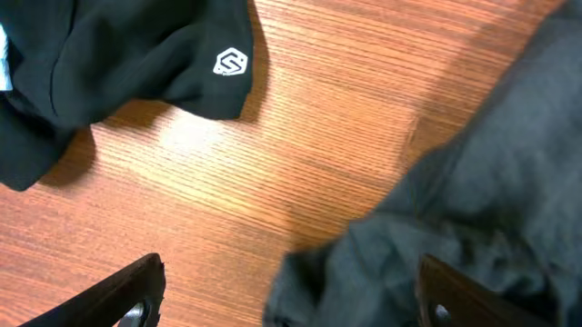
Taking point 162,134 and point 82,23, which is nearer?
point 82,23

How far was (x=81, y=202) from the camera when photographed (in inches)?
7.91

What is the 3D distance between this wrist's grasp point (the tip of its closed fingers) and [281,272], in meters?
0.11

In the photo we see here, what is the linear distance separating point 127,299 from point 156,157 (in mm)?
133

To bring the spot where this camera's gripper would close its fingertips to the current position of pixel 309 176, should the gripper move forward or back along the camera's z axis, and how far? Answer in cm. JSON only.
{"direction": "forward", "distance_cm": 9.4}

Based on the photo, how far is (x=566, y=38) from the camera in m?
0.16

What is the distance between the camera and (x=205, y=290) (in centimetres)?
20.6

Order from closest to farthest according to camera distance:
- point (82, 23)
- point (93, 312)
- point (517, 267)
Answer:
1. point (93, 312)
2. point (82, 23)
3. point (517, 267)

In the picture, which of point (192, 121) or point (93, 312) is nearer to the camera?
point (93, 312)

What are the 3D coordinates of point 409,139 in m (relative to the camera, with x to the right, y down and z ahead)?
(0.073, -0.015, 0.183)

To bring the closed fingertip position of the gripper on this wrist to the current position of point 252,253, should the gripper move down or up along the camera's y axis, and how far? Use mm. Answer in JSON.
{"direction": "down", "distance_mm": 27}

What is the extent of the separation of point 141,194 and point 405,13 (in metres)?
0.20

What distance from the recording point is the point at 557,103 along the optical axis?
0.16 metres

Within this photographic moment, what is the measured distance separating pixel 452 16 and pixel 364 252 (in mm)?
150

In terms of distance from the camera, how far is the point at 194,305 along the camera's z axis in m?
0.21

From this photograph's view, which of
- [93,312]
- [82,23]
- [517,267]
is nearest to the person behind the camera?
[93,312]

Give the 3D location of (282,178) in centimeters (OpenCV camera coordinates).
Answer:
(-0.6, 0.9, 19.1)

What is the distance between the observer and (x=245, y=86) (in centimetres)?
16.6

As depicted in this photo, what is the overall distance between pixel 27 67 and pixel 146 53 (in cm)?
5.8

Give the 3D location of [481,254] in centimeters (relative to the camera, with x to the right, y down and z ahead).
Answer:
(11.4, 5.4, 17.5)

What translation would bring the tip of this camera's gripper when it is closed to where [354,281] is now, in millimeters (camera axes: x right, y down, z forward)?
(40, 40, 89)

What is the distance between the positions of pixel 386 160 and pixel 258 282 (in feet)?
0.39

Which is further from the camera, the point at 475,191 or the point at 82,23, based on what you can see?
the point at 475,191

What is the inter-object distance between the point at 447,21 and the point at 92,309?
208mm

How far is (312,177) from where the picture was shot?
0.19m

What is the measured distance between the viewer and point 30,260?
210 mm

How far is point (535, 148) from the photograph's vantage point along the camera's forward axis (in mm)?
166
